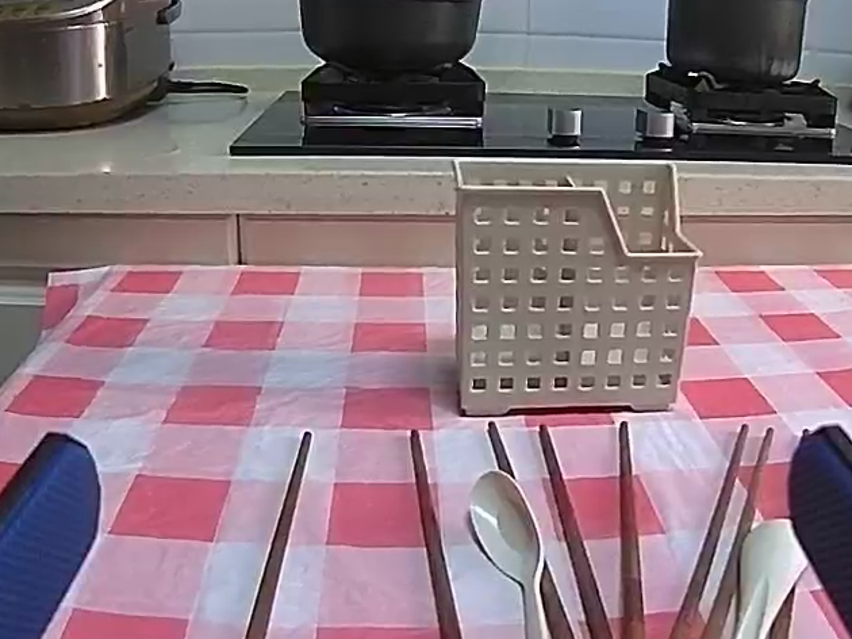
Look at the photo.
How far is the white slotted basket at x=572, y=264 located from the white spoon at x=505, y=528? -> ~16.2 cm
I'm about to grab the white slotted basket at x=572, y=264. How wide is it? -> ~14.3 cm
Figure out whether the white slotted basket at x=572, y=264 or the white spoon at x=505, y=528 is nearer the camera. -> the white spoon
